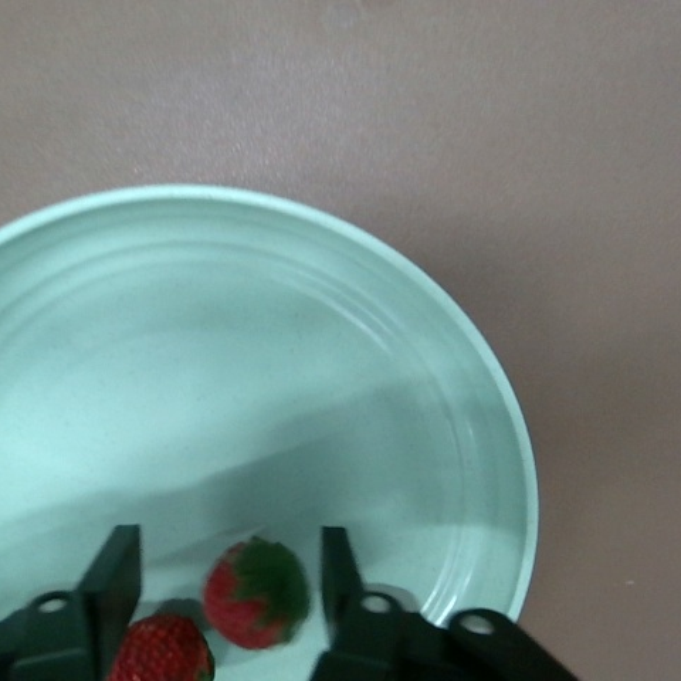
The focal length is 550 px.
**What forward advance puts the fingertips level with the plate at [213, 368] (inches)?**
~0.2in

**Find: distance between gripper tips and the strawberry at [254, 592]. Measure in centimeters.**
~1.6cm

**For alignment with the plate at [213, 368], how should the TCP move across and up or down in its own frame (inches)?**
left 0.2in, then up 2.2in

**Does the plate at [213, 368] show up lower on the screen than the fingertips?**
no

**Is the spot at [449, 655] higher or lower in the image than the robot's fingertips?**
lower

